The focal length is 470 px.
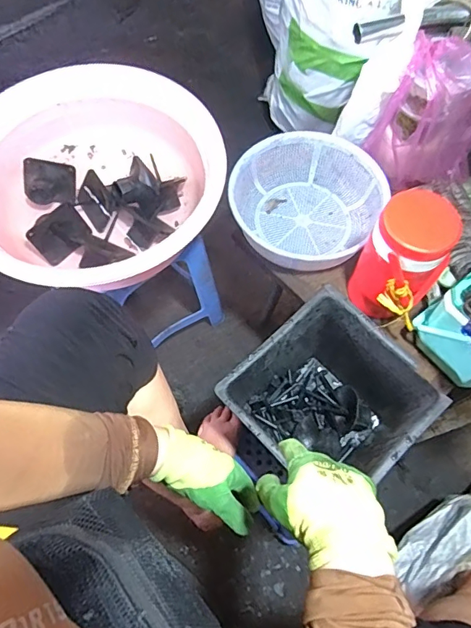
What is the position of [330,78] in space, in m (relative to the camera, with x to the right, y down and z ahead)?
(0.235, -0.583, 1.163)

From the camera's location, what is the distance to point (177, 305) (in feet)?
4.200

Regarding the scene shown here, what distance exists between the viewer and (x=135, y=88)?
836 millimetres

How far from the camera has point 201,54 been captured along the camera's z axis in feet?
5.568

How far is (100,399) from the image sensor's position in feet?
1.681

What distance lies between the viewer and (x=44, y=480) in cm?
40.9

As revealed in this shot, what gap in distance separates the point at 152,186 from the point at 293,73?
0.652 m

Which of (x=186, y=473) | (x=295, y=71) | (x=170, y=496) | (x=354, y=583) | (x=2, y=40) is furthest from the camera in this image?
(x=2, y=40)

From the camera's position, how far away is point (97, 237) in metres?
0.797

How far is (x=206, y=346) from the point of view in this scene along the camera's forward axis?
4.064 ft

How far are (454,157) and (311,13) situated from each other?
19.16 inches

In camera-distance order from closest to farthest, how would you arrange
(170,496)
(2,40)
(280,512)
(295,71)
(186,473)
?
(280,512)
(186,473)
(170,496)
(295,71)
(2,40)

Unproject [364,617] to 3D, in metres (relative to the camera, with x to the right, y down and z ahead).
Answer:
(0.083, 0.196, 0.303)

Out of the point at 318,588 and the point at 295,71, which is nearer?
the point at 318,588

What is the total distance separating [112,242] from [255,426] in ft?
1.306

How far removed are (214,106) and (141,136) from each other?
959 millimetres

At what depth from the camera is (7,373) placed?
19.39 inches

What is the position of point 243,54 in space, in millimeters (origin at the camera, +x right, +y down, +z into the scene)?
(27, -910, 1642)

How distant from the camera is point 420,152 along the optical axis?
84.8cm

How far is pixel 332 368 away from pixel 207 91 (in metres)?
1.229

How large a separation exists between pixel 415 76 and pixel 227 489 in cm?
66.8

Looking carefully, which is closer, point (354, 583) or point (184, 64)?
point (354, 583)

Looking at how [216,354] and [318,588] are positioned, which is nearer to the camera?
[318,588]
